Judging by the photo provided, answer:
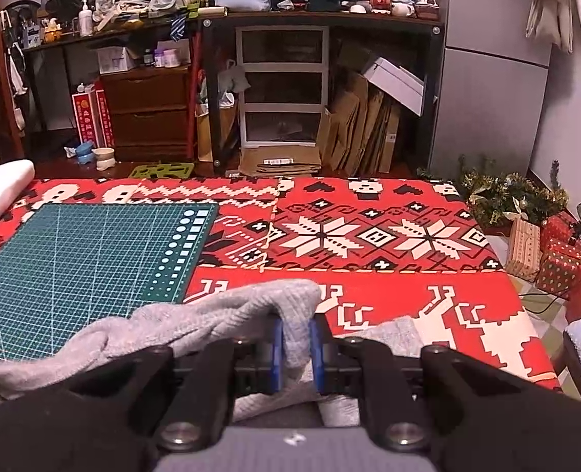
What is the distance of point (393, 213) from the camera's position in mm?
460

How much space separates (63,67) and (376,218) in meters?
2.465

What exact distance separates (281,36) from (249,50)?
0.571 ft

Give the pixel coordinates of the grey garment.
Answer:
(185,323)

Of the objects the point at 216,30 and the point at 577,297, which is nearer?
the point at 577,297

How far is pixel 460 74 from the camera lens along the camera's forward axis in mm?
1338

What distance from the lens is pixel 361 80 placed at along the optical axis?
1539mm

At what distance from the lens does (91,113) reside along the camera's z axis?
187.1cm

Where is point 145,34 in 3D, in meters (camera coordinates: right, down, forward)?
(-0.761, -1.049, 1.676)

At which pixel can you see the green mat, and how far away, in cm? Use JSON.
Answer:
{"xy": [67, 272], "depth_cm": 36.7}

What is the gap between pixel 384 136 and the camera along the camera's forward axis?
64.46 inches

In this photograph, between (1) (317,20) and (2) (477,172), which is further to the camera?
(2) (477,172)

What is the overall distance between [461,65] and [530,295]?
3.053 ft

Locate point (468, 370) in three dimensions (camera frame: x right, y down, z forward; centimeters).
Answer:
(4.1, 3.1, 7.7)

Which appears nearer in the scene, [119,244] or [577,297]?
[119,244]

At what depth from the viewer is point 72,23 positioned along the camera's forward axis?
1624 mm

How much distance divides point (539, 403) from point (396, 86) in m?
1.600

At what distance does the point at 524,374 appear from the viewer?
25.2cm

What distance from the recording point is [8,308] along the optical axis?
315 millimetres
